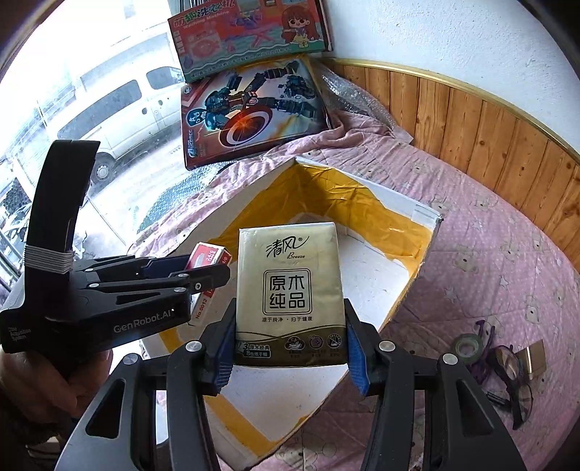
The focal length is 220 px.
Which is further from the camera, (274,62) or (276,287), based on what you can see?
(274,62)

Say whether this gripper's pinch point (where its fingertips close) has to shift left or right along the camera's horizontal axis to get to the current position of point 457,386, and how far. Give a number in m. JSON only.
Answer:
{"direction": "right", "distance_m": 0.056}

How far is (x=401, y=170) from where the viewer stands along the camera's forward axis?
0.436 metres

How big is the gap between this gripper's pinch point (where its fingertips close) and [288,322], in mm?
36

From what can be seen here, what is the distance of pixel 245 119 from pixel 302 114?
163mm

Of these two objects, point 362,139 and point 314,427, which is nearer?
point 314,427

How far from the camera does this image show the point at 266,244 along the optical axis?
0.108 metres

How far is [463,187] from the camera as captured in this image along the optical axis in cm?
38.6

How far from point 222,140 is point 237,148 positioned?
2.24 inches

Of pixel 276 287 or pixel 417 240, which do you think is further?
pixel 417 240

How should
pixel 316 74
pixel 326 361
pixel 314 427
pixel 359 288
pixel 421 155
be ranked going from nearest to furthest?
pixel 326 361, pixel 314 427, pixel 359 288, pixel 421 155, pixel 316 74

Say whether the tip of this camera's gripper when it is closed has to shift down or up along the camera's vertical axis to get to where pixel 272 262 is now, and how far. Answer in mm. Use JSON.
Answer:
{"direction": "up", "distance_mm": 30}

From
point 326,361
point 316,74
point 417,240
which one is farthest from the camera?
point 316,74

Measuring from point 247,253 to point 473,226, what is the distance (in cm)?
43.4

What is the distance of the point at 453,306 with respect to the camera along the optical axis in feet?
0.834

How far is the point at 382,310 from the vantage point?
267 mm

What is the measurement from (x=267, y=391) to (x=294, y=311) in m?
0.196

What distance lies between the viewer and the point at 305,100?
0.558 metres

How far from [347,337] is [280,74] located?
0.719m

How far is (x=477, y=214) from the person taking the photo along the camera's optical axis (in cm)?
33.9

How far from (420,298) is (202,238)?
11.94 inches

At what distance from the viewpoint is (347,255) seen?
326 millimetres

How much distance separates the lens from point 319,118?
0.569 meters

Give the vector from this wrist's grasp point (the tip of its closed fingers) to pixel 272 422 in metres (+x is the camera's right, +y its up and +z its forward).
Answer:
(-0.020, -0.160, 0.068)

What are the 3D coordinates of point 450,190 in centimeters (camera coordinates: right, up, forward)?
(34.6, 12.3, 38.5)

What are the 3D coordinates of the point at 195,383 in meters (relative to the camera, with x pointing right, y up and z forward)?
(-0.030, -0.043, 0.057)

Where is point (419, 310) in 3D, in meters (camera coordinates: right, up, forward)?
(0.177, -0.086, 0.264)
